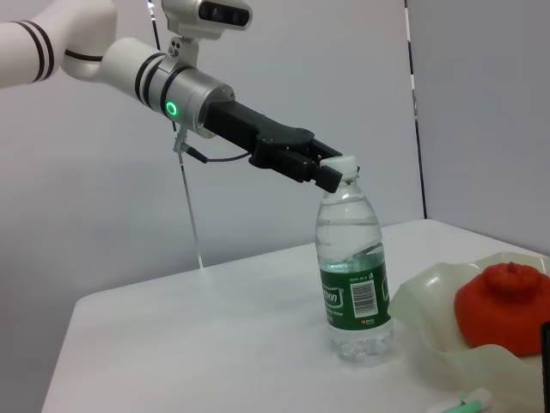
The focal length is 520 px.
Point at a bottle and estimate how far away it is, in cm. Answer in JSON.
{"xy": [354, 268], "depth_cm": 44.6}
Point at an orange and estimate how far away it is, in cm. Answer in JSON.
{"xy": [503, 305], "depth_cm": 44.3}
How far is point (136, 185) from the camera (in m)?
0.816
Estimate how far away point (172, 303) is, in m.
0.701
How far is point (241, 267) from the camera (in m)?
0.809
